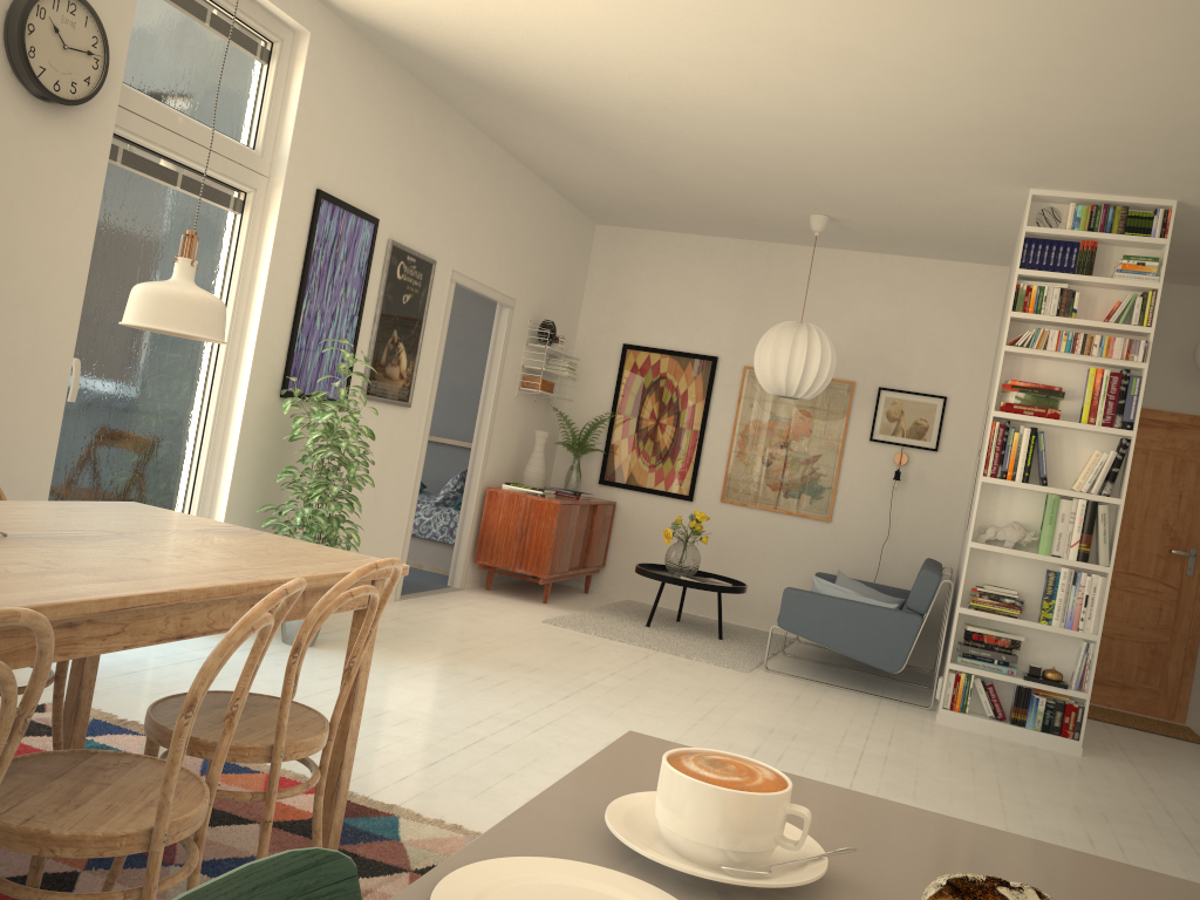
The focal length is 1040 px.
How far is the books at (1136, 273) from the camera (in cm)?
549.5
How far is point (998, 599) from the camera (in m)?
5.590
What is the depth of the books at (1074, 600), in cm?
547.1
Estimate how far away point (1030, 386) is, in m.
5.614
